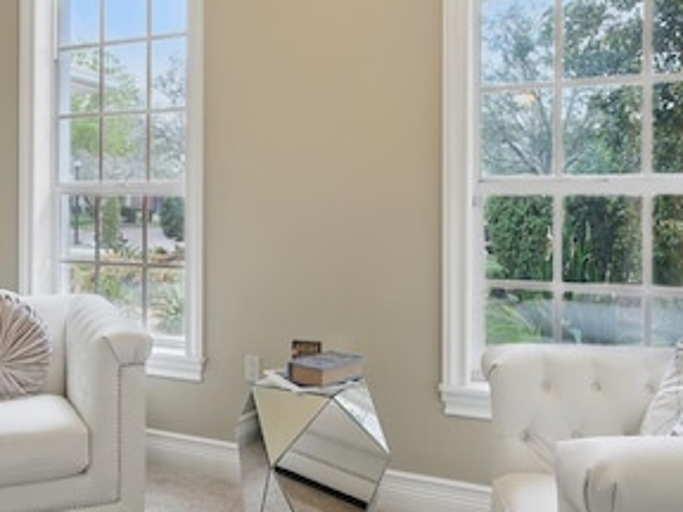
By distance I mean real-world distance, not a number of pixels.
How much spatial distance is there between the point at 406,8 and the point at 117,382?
168 cm

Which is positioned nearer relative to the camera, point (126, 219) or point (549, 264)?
point (549, 264)

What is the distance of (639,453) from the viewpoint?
49.5 inches

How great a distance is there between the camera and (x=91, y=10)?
337 cm

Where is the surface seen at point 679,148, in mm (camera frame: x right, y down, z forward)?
(1077, -361, 2641)

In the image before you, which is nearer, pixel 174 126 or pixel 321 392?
pixel 321 392

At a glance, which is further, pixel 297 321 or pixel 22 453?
pixel 297 321

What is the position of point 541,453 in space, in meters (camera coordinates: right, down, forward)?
(0.52, 0.52, 2.17)

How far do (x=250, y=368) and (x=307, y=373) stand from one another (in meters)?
0.70

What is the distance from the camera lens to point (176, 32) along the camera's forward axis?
319 centimetres

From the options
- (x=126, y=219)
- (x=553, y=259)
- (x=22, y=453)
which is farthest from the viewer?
(x=126, y=219)

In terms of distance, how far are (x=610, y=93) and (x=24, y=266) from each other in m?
2.59

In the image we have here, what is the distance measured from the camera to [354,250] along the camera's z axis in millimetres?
2911

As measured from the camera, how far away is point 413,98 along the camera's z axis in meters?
2.79

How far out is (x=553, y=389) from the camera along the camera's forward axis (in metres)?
2.19

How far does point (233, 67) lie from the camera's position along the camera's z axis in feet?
9.94

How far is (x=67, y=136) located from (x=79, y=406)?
152cm

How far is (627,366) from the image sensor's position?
2.21 metres

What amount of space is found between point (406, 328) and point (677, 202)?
979 millimetres

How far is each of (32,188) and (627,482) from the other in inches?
116

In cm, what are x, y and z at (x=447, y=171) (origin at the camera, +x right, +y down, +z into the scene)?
(36, -31, 276)

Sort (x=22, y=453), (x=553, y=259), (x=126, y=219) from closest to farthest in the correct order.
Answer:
1. (x=22, y=453)
2. (x=553, y=259)
3. (x=126, y=219)

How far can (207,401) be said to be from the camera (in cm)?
317
